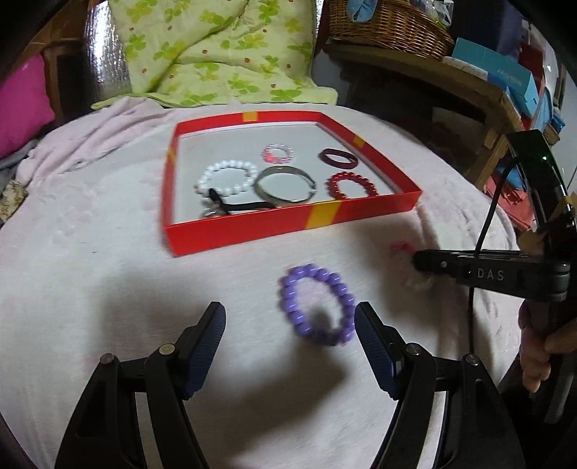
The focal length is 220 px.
which is nearer, point (277,205) or point (244,144) -> point (277,205)
What's nearer the camera in this picture, point (399,121) or point (445,257)? -> point (445,257)
If you measured from the camera, would point (315,313) or point (434,172) be closer? -> point (315,313)
